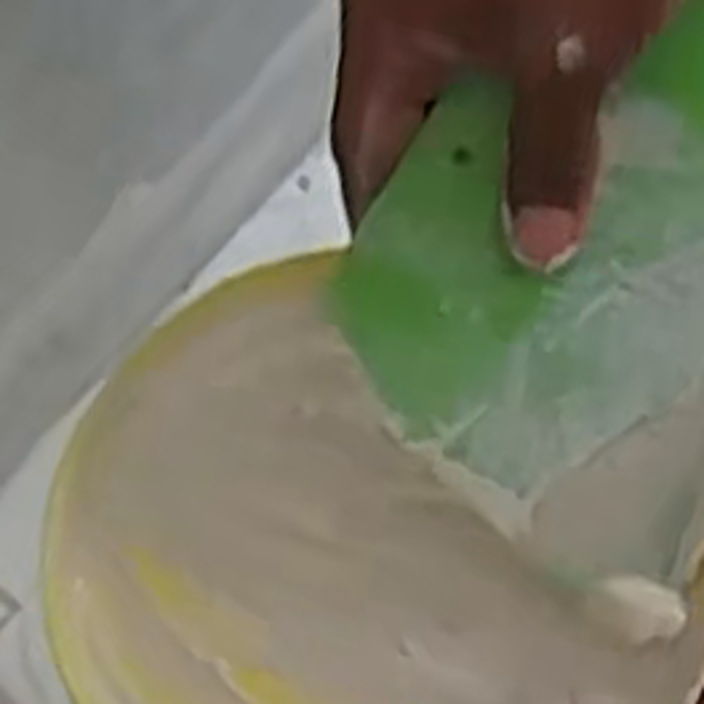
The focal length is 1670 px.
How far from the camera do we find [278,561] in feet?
1.52

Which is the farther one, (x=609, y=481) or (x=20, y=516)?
(x=20, y=516)

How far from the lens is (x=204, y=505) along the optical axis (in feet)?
1.54

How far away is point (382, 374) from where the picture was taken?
1.446 feet

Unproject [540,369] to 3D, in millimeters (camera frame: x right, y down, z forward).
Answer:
(50, 5, 441)

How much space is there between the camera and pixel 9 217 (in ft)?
3.47

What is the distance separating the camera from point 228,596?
46.1cm

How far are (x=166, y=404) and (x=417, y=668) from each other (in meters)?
0.10

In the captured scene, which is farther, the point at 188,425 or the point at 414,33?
the point at 188,425

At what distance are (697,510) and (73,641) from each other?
0.17 meters

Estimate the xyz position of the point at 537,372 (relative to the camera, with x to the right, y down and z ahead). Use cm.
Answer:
(4.9, 0.5, 44.1)

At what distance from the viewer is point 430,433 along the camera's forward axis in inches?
17.38

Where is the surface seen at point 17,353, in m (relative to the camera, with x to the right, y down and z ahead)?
(-0.237, 0.002, 1.212)

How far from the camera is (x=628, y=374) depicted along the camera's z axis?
0.44 m

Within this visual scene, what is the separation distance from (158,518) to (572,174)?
150mm

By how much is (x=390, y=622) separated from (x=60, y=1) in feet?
1.77

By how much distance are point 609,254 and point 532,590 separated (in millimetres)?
95

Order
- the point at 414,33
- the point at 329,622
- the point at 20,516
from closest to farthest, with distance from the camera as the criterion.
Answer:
1. the point at 414,33
2. the point at 329,622
3. the point at 20,516

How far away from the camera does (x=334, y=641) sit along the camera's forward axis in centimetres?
45.4

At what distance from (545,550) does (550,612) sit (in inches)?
0.74

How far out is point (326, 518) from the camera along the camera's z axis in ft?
1.54

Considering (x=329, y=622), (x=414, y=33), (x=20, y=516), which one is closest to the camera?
(x=414, y=33)
